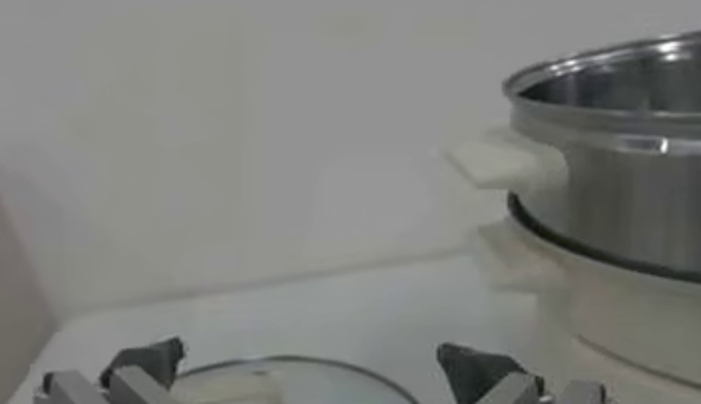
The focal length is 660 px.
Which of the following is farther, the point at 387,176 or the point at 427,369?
the point at 387,176

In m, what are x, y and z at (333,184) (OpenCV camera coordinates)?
(-0.019, -0.019, 0.694)

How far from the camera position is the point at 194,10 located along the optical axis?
639 millimetres

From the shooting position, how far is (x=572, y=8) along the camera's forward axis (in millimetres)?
658

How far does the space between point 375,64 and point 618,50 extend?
24.3cm

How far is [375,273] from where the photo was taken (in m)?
0.69

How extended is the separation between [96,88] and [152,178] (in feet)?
0.36

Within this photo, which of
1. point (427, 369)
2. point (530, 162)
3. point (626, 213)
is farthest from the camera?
point (427, 369)

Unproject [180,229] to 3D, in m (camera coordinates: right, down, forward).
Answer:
(-0.185, 0.030, 0.699)

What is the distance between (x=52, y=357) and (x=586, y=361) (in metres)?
0.50

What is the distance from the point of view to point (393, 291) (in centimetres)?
65.2

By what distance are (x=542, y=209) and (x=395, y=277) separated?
0.33 m

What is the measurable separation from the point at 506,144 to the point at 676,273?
0.11 meters

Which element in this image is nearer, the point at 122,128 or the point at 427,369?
the point at 427,369

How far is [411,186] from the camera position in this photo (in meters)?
0.70

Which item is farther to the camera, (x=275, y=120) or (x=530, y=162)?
(x=275, y=120)

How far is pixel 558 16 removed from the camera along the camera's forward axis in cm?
65.9

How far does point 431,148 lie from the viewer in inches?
27.16

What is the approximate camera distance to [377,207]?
0.70m

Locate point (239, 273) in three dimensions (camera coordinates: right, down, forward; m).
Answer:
(-0.122, 0.079, 0.715)

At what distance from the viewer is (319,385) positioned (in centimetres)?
52.5

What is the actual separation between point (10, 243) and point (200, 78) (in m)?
0.28

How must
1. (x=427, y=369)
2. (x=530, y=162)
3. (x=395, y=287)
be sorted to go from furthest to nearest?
(x=395, y=287) > (x=427, y=369) > (x=530, y=162)
